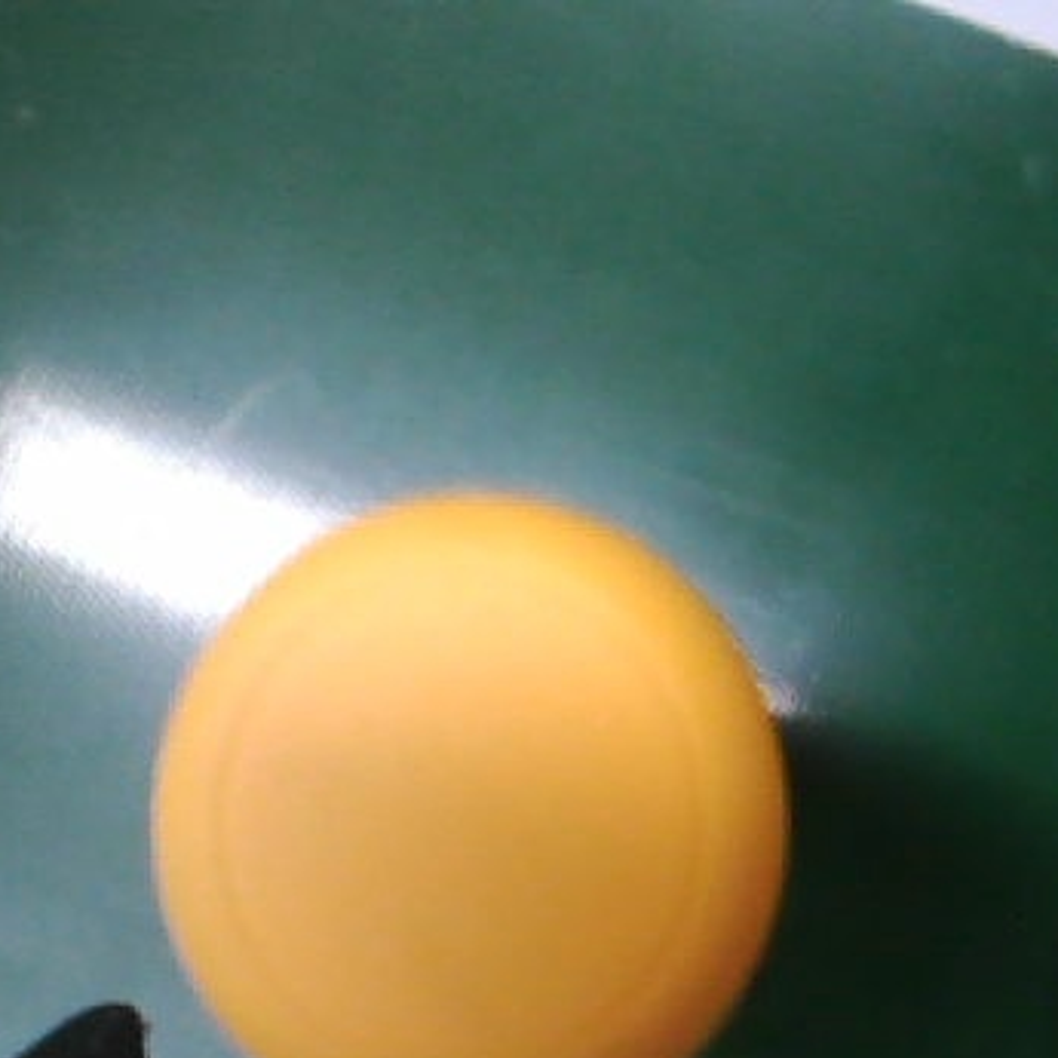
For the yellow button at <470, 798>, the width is 0.040 meters.
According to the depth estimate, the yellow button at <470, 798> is 0.093 meters from the camera.
